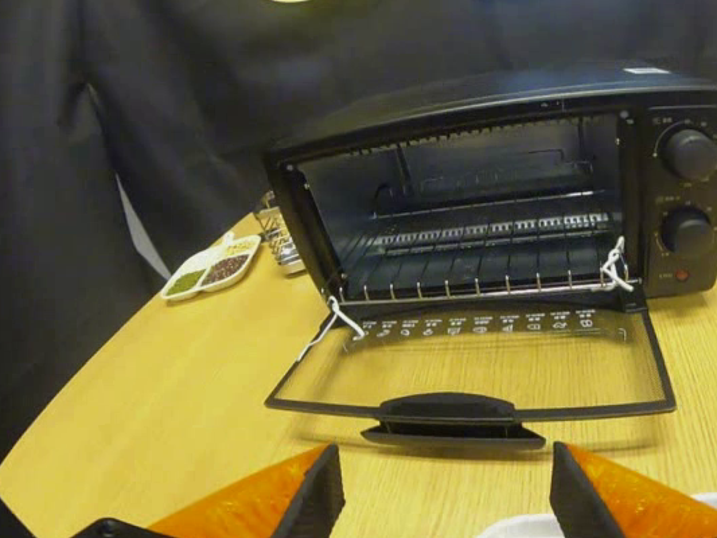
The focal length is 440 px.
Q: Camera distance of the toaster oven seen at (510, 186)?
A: It's roughly 18.4 in from the lens.
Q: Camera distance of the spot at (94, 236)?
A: It's roughly 34.1 in from the lens.
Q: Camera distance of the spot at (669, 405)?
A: It's roughly 6.4 in from the lens.
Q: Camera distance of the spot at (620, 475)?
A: It's roughly 3.9 in from the lens.
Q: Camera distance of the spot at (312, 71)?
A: It's roughly 29.6 in from the lens.
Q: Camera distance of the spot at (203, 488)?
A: It's roughly 10.9 in from the lens.
